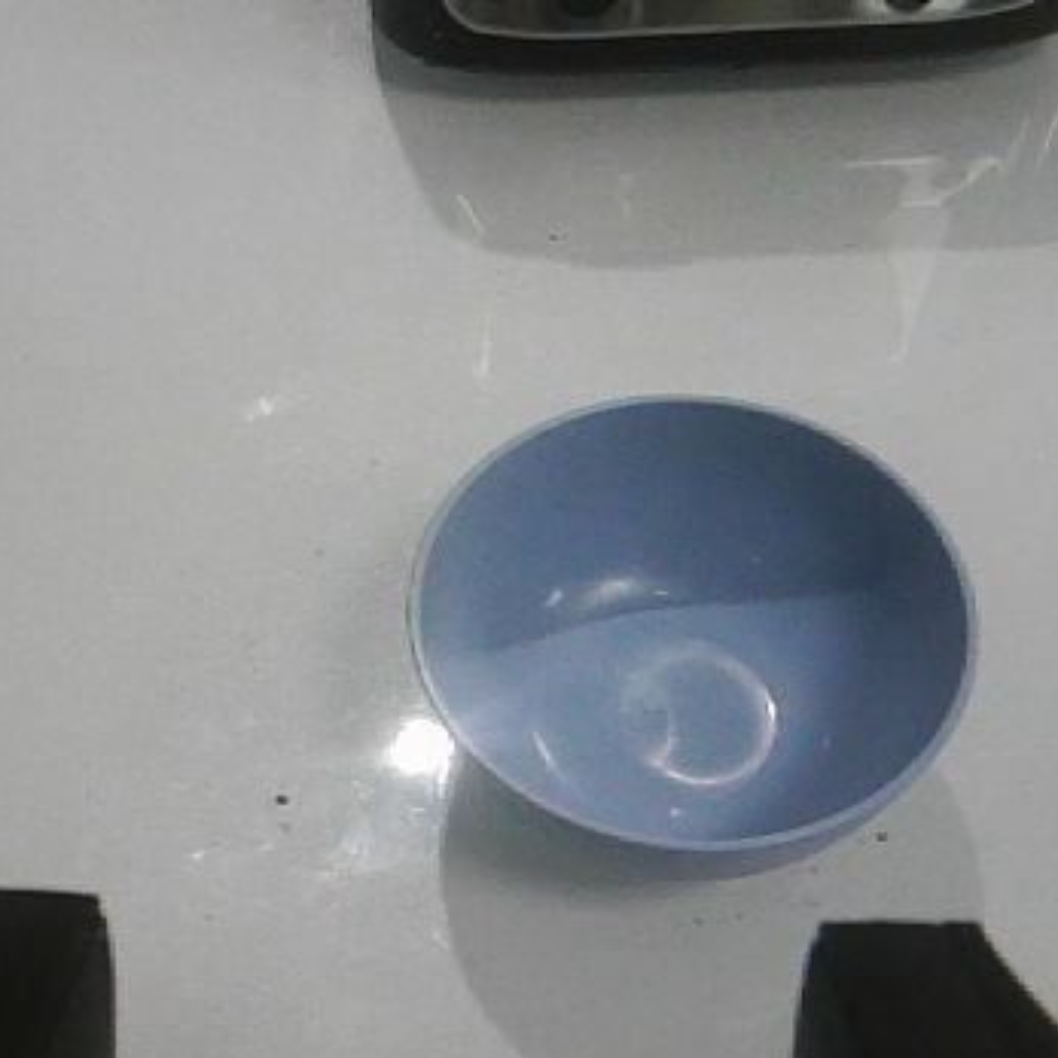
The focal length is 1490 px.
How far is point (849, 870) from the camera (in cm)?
37.9
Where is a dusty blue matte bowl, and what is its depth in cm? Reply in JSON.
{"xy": [693, 623], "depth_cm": 41.6}
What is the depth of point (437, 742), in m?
0.405
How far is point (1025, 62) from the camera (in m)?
0.556
